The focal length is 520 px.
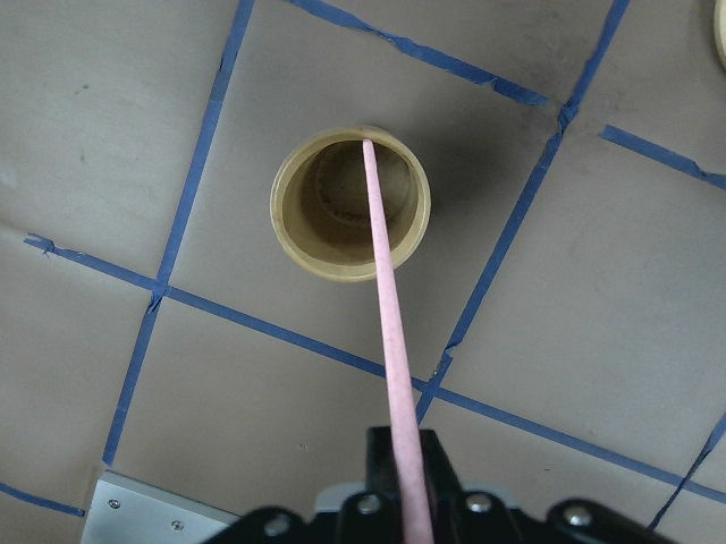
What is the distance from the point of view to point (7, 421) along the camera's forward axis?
1.523 ft

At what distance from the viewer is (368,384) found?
43.8 centimetres

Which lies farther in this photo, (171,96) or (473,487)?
(473,487)

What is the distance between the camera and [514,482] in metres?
0.459

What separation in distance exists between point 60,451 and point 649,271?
524 mm

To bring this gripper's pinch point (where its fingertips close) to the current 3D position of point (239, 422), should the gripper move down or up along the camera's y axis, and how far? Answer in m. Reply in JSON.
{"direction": "down", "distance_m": 0.073}

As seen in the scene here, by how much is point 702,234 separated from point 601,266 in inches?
3.01

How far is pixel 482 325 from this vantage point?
0.419m

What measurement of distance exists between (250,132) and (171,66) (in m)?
0.070

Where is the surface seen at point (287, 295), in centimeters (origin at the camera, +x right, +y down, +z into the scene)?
(-6.6, 2.1, 41.9)

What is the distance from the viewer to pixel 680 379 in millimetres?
425

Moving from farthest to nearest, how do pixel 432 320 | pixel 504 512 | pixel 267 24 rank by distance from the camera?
pixel 432 320, pixel 267 24, pixel 504 512

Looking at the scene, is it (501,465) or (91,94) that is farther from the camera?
(501,465)

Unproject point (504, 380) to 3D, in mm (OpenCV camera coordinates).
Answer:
(111, 92, 432)

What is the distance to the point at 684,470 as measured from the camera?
1.472ft

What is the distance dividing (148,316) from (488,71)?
32.5 centimetres

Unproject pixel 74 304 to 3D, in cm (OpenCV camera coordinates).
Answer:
(-24.2, 2.9, 42.9)

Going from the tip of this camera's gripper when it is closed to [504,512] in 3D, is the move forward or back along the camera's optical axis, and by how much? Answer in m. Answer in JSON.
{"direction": "back", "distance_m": 0.049}

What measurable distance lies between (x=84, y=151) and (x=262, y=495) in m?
0.327

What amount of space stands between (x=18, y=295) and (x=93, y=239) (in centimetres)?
8.5

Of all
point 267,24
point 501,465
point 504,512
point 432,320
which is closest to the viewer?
point 504,512

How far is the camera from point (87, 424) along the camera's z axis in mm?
462

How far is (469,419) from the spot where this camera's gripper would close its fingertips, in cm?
30.1

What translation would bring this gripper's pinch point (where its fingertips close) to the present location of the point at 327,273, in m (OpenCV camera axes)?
(-0.034, -0.057, 0.124)

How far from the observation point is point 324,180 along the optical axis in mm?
386

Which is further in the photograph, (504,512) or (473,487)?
(473,487)

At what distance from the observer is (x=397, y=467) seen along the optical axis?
133 millimetres
